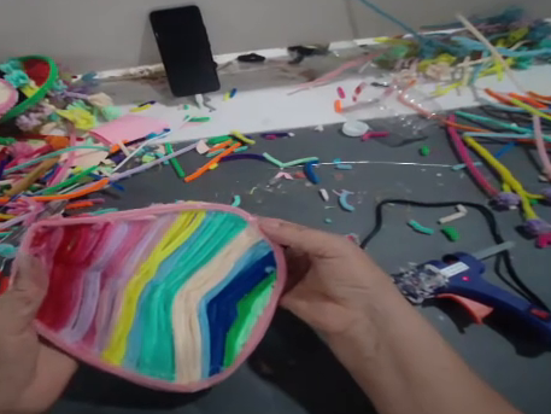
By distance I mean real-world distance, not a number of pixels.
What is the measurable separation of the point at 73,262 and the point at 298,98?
49.9 centimetres

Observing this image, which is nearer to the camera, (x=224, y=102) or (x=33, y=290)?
(x=33, y=290)

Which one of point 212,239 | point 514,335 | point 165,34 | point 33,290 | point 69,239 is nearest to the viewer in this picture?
point 33,290

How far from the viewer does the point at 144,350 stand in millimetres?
264

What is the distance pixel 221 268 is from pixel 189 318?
54 millimetres

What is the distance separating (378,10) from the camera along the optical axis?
2.054 feet

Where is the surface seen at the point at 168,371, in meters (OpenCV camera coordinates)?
(-0.076, 0.153, 0.268)

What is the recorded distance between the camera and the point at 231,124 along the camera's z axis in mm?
546

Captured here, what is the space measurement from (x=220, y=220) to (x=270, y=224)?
36 millimetres

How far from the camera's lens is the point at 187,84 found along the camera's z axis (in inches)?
21.72

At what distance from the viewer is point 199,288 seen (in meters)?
0.282

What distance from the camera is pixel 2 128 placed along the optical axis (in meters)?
0.469

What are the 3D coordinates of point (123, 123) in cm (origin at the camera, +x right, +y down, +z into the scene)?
(-21.8, -15.9, 51.5)

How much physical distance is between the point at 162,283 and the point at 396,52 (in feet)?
2.136

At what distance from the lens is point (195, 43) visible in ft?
1.766

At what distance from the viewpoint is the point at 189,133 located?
1.704 ft

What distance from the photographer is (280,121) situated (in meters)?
0.567

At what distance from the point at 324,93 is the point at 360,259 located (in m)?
0.465

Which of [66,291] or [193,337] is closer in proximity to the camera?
[66,291]

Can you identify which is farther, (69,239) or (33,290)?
(69,239)

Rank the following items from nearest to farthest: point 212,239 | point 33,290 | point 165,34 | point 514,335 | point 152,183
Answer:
point 33,290 → point 212,239 → point 514,335 → point 152,183 → point 165,34

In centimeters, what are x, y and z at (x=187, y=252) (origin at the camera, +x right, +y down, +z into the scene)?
(-6.5, 4.4, 27.3)

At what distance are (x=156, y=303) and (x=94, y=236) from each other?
0.256ft
